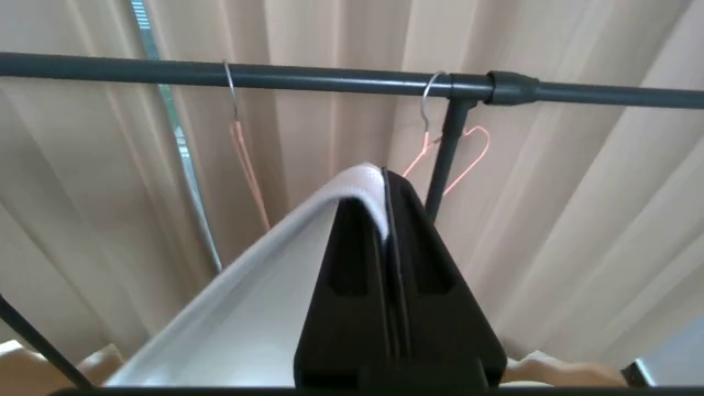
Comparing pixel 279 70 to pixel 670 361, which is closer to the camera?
pixel 279 70

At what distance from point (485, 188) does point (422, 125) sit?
0.719 feet

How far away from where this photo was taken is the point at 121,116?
2.030ft

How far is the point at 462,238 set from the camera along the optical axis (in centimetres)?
82.5

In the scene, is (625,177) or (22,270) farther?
(22,270)

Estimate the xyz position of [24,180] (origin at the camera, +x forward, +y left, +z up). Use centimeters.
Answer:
(70.8, 64.8, 3.3)

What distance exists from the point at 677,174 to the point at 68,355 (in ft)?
5.87

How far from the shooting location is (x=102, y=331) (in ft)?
3.82

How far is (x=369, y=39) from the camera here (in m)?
0.53

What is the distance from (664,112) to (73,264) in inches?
51.42

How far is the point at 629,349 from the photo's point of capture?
120.3 centimetres

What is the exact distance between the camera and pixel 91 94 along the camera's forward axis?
1.929 feet

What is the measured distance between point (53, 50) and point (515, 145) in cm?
77.6

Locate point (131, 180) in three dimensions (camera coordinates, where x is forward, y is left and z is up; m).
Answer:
(0.730, 0.447, 0.034)

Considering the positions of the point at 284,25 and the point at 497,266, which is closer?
the point at 284,25

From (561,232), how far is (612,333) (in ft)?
2.10

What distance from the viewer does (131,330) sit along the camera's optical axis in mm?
1118

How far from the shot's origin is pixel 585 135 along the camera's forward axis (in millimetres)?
639

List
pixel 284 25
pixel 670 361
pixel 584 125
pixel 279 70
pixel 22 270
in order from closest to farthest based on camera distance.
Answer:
pixel 279 70, pixel 284 25, pixel 584 125, pixel 22 270, pixel 670 361

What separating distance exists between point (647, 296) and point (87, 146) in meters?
1.43

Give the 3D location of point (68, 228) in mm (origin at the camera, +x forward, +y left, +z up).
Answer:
(805, 637, -70)

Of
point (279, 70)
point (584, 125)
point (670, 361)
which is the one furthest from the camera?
point (670, 361)

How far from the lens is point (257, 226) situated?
0.83 metres
